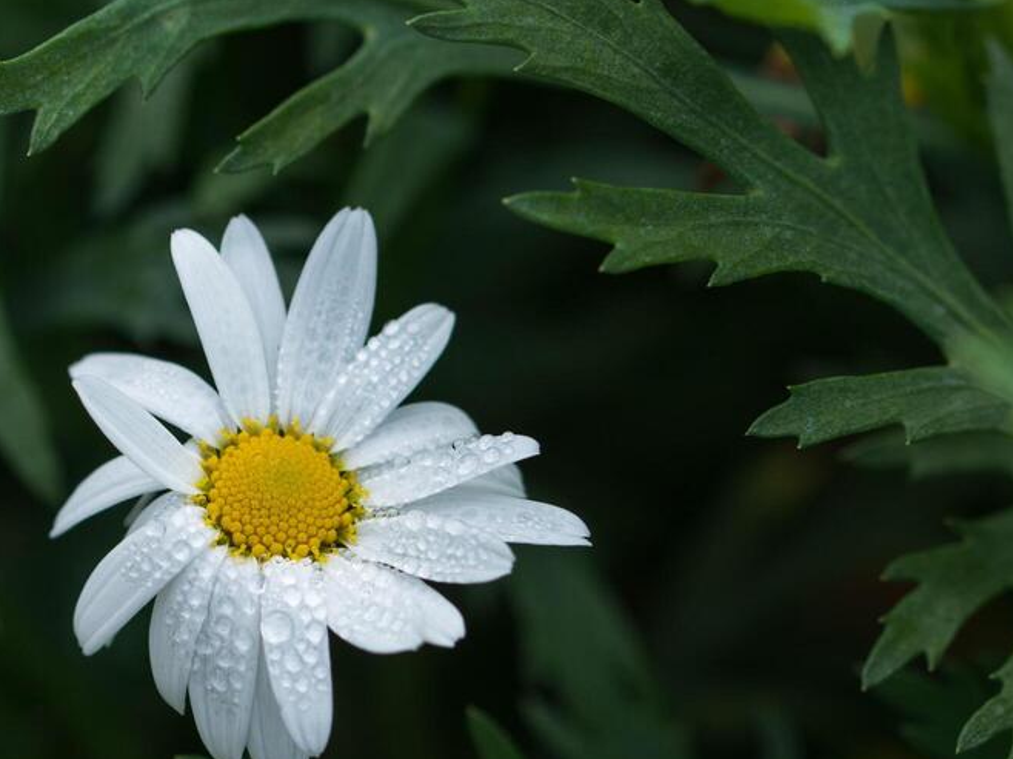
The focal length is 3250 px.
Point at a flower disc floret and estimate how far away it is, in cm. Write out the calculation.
Position in the image: (277, 493)
Edges: (202, 467), (356, 522)
Span in the image = sqrt((356 - 202)^2 + (522 - 467)^2) = 164 px
Actual span ≈ 1.3 cm
Depth = focal length * actual span / span in the image = 3250 * 1.3 / 164 = 25.8 cm
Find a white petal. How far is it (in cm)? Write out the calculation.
Position in the image: (327, 314)
Edges: (296, 421), (359, 210)
Span in the image = sqrt((359 - 296)^2 + (421 - 210)^2) = 220 px
Actual span ≈ 1.8 cm
Depth = focal length * actual span / span in the image = 3250 * 1.8 / 220 = 26.6 cm
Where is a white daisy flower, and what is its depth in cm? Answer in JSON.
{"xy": [288, 494], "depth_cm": 25.9}
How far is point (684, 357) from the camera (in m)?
0.414
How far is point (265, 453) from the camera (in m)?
0.261
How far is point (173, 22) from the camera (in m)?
0.284
